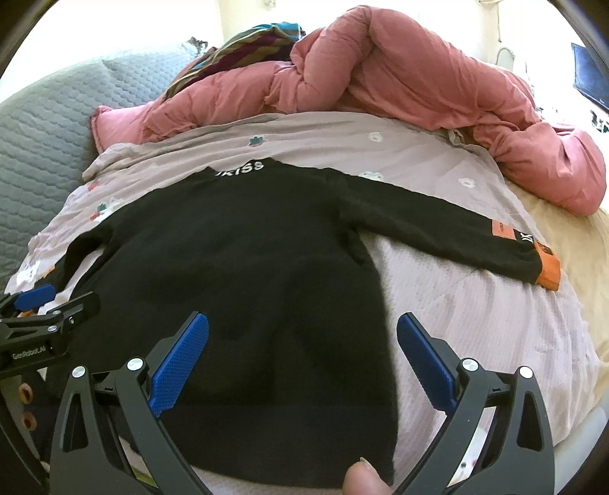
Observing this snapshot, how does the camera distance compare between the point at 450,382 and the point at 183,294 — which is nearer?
the point at 450,382

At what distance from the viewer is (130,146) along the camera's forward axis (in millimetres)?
582

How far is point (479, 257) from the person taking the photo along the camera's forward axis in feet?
0.717

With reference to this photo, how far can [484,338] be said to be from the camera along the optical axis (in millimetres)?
157

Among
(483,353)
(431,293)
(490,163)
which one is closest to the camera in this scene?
(483,353)

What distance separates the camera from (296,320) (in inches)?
7.46

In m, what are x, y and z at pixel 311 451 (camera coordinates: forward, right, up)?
(0.113, 0.006, -0.135)

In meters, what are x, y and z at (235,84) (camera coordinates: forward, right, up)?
(0.525, -0.193, 0.473)

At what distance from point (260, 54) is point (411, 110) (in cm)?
49.3

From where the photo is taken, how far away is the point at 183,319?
0.197 metres

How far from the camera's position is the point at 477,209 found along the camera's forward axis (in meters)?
0.294

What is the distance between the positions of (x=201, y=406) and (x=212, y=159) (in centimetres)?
48.7

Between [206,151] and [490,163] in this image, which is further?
[206,151]

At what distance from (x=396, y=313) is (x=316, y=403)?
0.103 m

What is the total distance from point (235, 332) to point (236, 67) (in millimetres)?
764

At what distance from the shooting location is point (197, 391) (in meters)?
0.139

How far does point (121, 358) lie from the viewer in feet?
0.510
